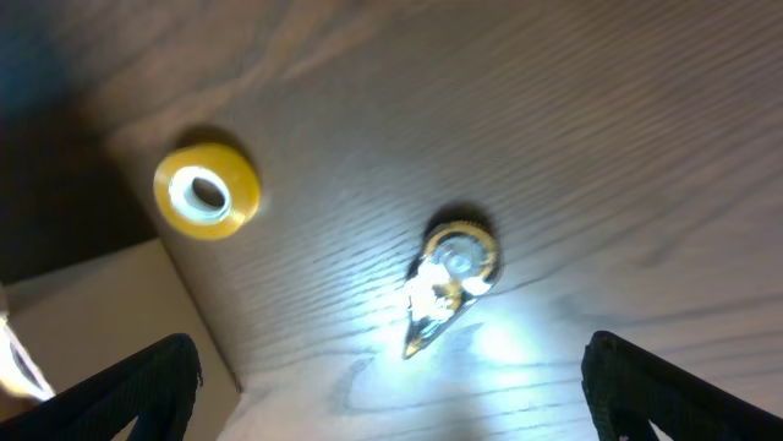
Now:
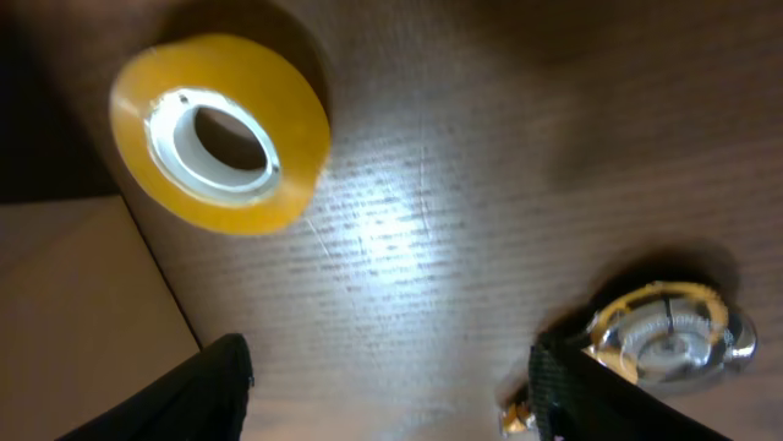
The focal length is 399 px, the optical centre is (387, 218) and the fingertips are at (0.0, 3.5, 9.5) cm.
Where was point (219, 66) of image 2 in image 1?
[202, 155]
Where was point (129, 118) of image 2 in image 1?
[161, 185]
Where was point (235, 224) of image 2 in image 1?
[213, 233]
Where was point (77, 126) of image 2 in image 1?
[138, 202]
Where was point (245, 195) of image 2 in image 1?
[217, 217]
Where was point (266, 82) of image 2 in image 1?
[221, 160]
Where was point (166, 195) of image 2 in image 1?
[181, 223]
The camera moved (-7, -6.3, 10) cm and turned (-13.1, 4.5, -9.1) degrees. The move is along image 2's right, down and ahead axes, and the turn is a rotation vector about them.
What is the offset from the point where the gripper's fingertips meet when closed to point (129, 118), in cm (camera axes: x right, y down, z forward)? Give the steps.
Match in image 1: (161, 185)
Lens distortion: small
With the camera's turn undone = (161, 185) rotated by (13.1, -4.5, 9.1) degrees = (119, 43)
Disparity in y = 43 - 118 = -75 px
Pixels from centre = 43 - 218 = -175 px
Depth = (focal length · move down - pixels from centre · move ahead) / disparity = (399 · (-6.3) - (-175) · 10) / (-75) = (-2513.7 - (-1750)) / (-75) = -763.7 / (-75) = 10.2 cm
Right of the camera = (x - centre x) · depth / focal length = (129 - 387) · 10.2 / 399 = -6.6 cm
Down from the camera = (y - centre y) · depth / focal length = (118 - 218) · 10.2 / 399 = -2.6 cm
Offset = (right, down, depth) - fingertips = (-6.6, -2.6, 10.2) - (0.0, 3.5, 9.5) = (-6.6, -6.1, 0.7) cm
Between the fingers? no
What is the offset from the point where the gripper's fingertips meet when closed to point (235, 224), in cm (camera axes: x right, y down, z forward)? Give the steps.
Match in image 1: (213, 233)
Lens distortion: small
With the camera's turn undone = (213, 233) rotated by (13.1, -4.5, 9.1) degrees = (176, 107)
Disparity in y = 107 - 224 = -117 px
Pixels from centre = 107 - 218 = -111 px
Depth = (focal length · move down - pixels from centre · move ahead) / disparity = (399 · (-6.3) - (-111) · 10) / (-117) = (-2513.7 - (-1110)) / (-117) = -1403.7 / (-117) = 12.0 cm
Right of the camera = (x - centre x) · depth / focal length = (235 - 387) · 12.0 / 399 = -4.6 cm
Down from the camera = (y - centre y) · depth / focal length = (224 - 218) · 12.0 / 399 = 0.2 cm
Offset = (right, down, depth) - fingertips = (-4.6, 0.2, 12.0) - (0.0, 3.5, 9.5) = (-4.6, -3.3, 2.5) cm
Between the fingers? no
